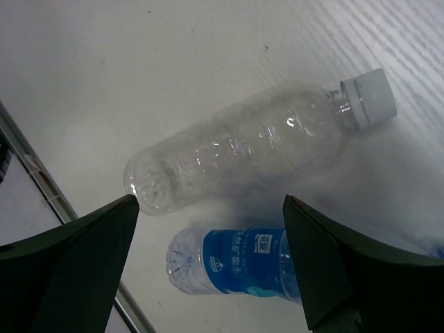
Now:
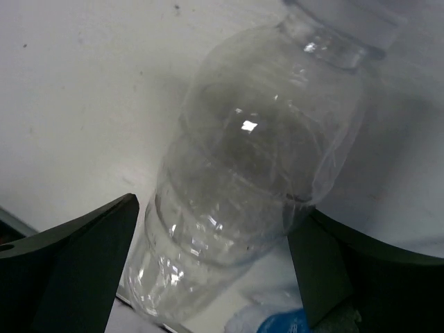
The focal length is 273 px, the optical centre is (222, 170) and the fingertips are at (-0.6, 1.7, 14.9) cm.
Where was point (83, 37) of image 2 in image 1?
[196, 29]
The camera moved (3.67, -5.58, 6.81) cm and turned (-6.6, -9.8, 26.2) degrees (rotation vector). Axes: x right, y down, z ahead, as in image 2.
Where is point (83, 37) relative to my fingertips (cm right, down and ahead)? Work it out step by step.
In image 1: (196, 29)
Lens distortion: small
Corrected for the turn = (196, 29) rotated by (6.6, 9.8, -26.2) degrees = (172, 8)
Shift in x = 172 - 83 = 89 px
Pixels from centre = 172 - 222 = -50 px
Depth = (focal length · move right - pixels from centre · move ahead) / shift = (273 · 3.67 - (-50) · 6.81) / 89 = (1001.91 - (-340.5)) / 89 = 1342.41 / 89 = 15.1 cm
Right of the camera ≈ -7.8 cm
Down from the camera ≈ -7.5 cm
Offset = (right, down, depth) - fingertips = (-7.8, -7.5, 15.1) - (-0.6, 1.7, 14.9) = (-7.2, -9.2, 0.2) cm
Is that point where the fingertips would close? no
